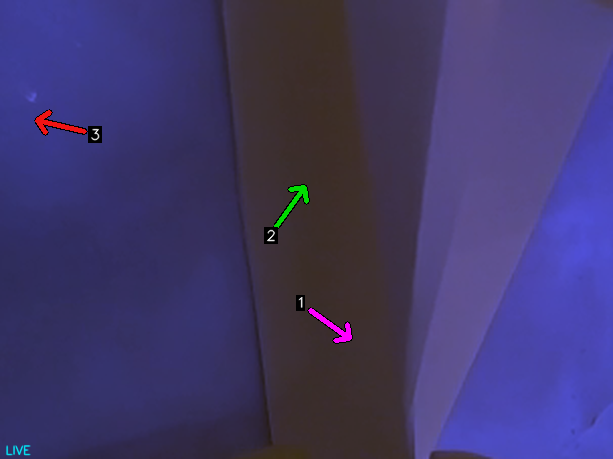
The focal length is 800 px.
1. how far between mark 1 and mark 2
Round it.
2 centimeters
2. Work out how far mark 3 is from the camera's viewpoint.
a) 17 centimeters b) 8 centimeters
b)
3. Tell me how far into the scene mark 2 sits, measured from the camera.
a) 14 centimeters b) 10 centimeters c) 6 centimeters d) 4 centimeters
b)
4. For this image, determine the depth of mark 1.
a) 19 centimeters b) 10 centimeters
b)
